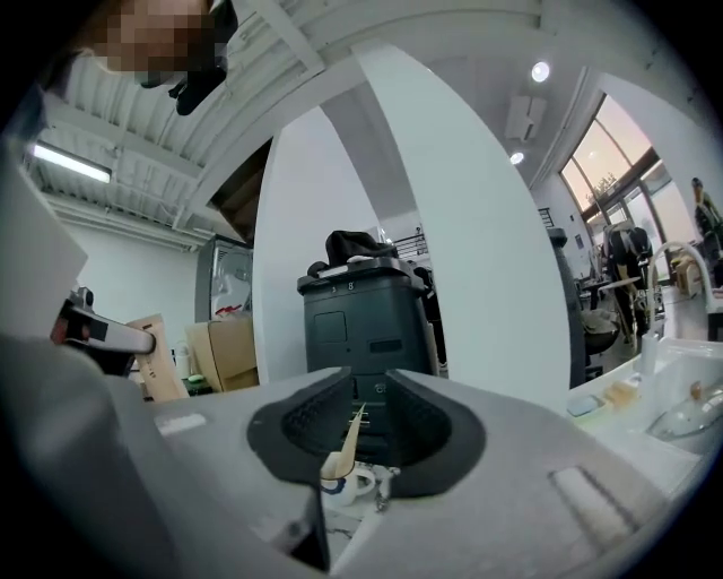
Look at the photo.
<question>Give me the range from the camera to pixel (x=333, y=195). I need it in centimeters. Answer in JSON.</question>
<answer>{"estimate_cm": 174.3}</answer>
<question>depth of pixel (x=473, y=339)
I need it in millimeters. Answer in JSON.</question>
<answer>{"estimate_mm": 226}</answer>
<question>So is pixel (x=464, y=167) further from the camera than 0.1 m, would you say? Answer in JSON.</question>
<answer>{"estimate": true}</answer>
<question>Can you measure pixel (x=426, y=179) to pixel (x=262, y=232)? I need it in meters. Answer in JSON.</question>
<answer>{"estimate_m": 0.900}</answer>
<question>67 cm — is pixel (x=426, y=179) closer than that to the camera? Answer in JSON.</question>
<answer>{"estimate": true}</answer>
